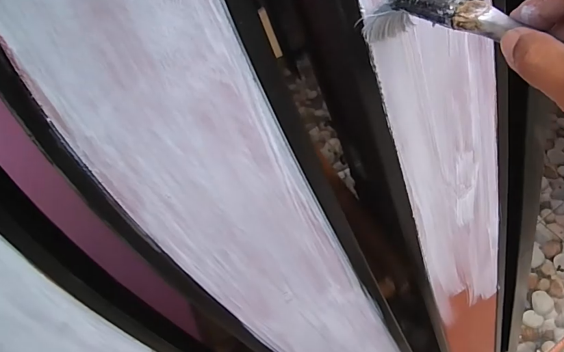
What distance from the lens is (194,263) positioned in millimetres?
272

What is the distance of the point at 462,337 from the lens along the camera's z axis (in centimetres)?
57.0

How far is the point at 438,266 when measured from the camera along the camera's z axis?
41.0cm

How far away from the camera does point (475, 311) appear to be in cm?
52.6

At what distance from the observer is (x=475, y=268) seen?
0.450 metres

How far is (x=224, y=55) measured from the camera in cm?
21.2

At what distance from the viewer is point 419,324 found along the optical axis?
47.4 cm

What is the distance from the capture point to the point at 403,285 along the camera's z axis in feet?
1.308

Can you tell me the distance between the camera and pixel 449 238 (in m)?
0.388
